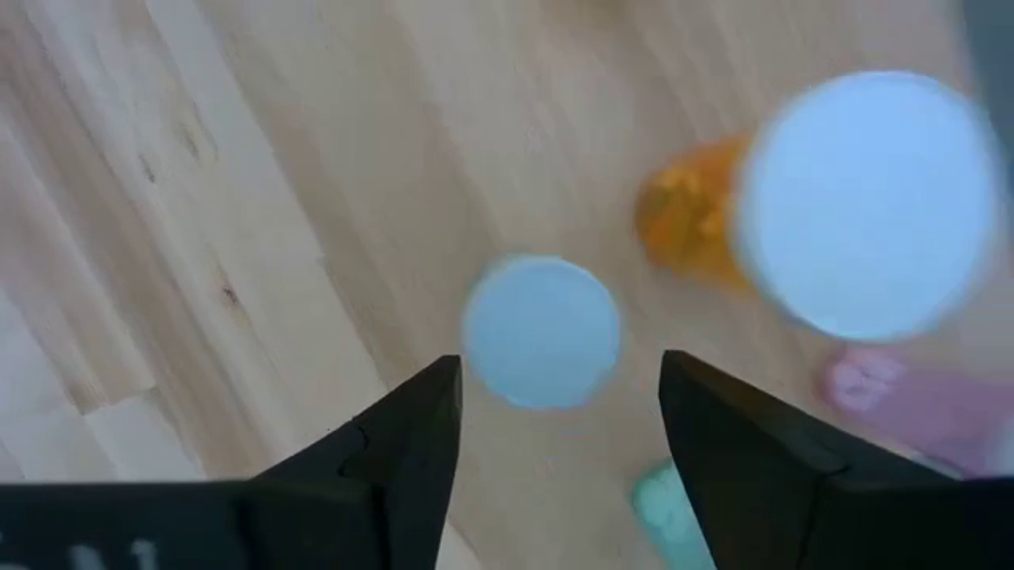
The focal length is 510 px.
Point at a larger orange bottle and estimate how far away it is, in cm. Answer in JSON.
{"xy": [862, 206], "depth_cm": 8.0}
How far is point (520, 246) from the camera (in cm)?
14.1
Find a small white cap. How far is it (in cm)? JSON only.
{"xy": [542, 331], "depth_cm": 8.5}
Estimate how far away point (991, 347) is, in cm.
15.7
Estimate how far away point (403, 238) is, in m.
0.138
